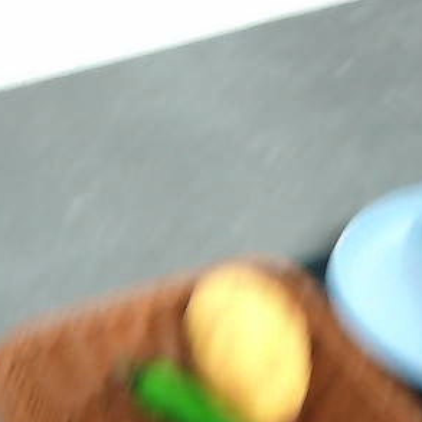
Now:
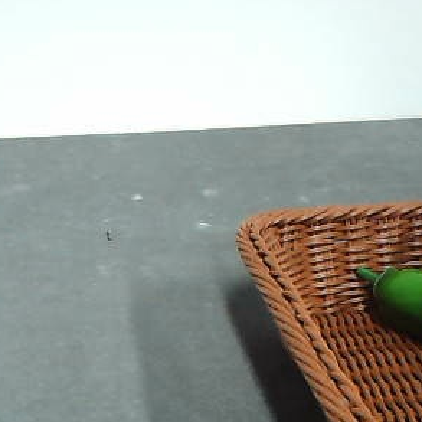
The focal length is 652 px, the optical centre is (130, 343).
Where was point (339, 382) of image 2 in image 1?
out of view
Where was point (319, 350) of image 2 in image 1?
out of view
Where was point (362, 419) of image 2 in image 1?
out of view
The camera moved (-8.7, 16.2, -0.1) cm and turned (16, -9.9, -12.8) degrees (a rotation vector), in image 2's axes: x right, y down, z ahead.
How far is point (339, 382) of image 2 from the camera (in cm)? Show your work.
Same point in image 1: out of view, so can't triangulate
Depth by eye ≈ 24.3 cm
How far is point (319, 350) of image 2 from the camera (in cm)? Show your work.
Same point in image 1: out of view, so can't triangulate
Depth by eye ≈ 26.2 cm
